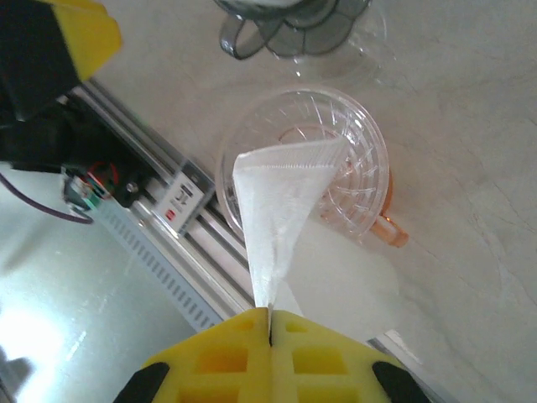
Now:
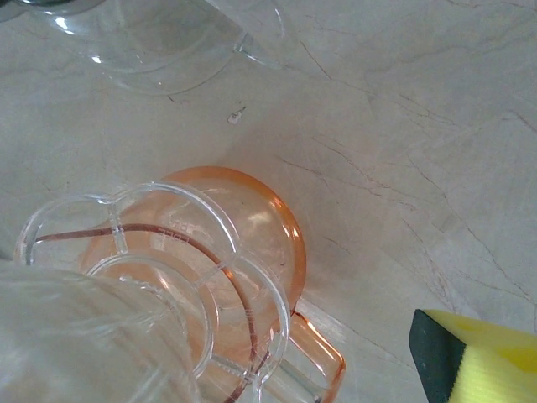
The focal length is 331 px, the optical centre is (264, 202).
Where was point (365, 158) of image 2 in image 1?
[434, 139]
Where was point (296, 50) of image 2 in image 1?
[401, 79]
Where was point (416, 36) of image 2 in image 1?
[471, 74]
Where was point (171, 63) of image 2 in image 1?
[330, 82]
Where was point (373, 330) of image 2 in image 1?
[429, 243]
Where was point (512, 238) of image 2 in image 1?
[523, 192]
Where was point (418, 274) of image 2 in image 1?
[461, 210]
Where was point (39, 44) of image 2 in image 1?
[261, 70]
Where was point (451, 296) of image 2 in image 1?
[481, 226]
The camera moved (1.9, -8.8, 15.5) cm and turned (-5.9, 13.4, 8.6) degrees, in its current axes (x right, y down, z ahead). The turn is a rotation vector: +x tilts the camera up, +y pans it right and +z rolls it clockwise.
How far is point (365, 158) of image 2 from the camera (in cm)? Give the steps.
Same point in image 1: (434, 139)
Lens distortion: small
Without the rotation = (434, 139) rotated by (5.9, -13.4, -8.6) degrees = (336, 92)
Parallax in y = 92 - 158 = -66 px
Pixels from centre = 92 - 202 = -110 px
Depth = (focal length * move down - pixels from centre * move ahead) / parallax = (331 * (-8.8) - (-110) * 15.5) / (-66) = (-2912.8 - (-1705)) / (-66) = -1207.8 / (-66) = 18.3 cm
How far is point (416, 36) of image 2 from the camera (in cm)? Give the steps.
Same point in image 1: (471, 74)
Lens distortion: small
Without the rotation = (471, 74) rotated by (5.9, -13.4, -8.6) degrees = (361, 26)
Parallax in x = 361 - 416 = -55 px
Pixels from centre = 361 - 264 = 97 px
Depth = (focal length * move right - pixels from centre * move ahead) / parallax = (331 * 1.9 - 97 * 15.5) / (-55) = (628.9 - 1503.5) / (-55) = -874.6 / (-55) = 15.9 cm
